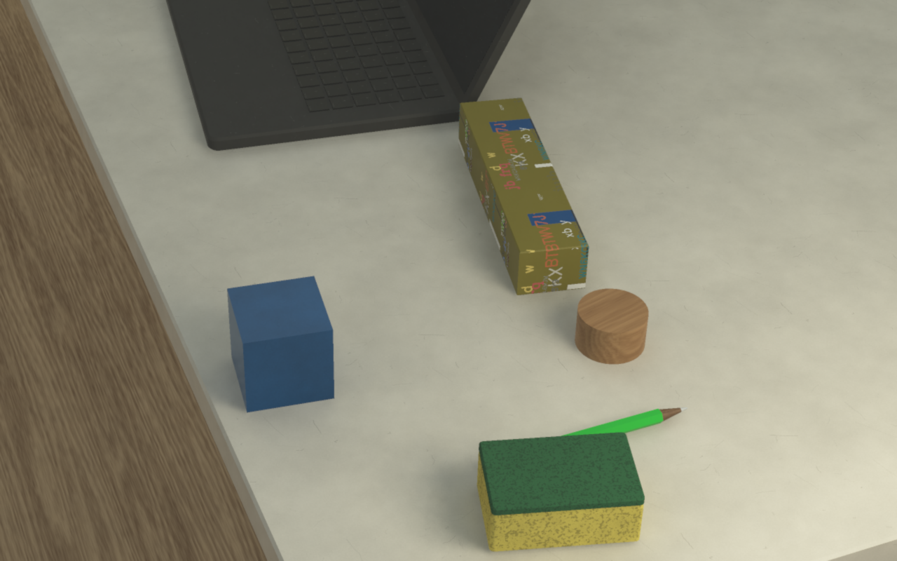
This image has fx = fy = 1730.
| the sponge seen at (559, 491) distance from viewpoint | 1009 mm. |
| the box seen at (522, 197) distance from lens | 1244 mm. |
| d(the cylinder seen at (611, 326), the box seen at (522, 197)) | 143 mm. |
| shallower of the cylinder seen at (611, 326) and the spot at (202, 15) | The cylinder seen at (611, 326). |
| distance from camera to the cube seen at (281, 343) | 1085 mm. |
| the spot at (376, 10) depth from viewpoint | 1511 mm. |
| the spot at (774, 378) z-depth | 1151 mm. |
